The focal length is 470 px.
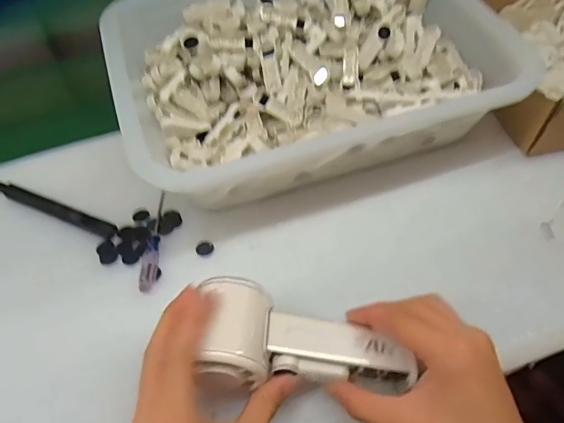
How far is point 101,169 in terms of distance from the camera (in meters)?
0.456

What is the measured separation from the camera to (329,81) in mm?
469

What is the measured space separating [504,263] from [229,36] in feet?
1.074

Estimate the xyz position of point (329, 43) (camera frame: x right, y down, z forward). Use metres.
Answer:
(0.048, -0.169, 0.474)

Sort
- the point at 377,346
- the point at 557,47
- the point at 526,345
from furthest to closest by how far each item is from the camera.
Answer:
the point at 557,47 > the point at 526,345 > the point at 377,346

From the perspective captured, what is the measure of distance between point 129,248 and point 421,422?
26.2 centimetres

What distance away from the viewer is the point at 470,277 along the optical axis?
380mm

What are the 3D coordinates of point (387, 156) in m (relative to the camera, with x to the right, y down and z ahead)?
(0.095, -0.050, 0.427)

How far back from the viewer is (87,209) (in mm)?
418

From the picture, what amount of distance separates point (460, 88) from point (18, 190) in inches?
16.32

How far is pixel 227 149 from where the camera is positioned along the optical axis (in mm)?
404

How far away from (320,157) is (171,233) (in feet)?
0.471

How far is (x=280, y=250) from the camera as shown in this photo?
0.406 meters

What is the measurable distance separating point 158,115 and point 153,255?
0.424 ft

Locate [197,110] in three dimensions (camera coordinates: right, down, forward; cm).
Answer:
(-8.0, -9.5, 44.3)

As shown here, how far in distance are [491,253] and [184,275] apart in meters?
0.252

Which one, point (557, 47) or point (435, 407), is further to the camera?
point (557, 47)

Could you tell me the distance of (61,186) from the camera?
17.20 inches

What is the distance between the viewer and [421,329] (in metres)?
0.283

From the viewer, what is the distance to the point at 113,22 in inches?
17.80

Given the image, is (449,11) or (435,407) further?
(449,11)

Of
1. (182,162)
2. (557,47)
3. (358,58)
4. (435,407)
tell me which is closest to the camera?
(435,407)

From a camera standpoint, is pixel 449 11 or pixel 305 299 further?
pixel 449 11
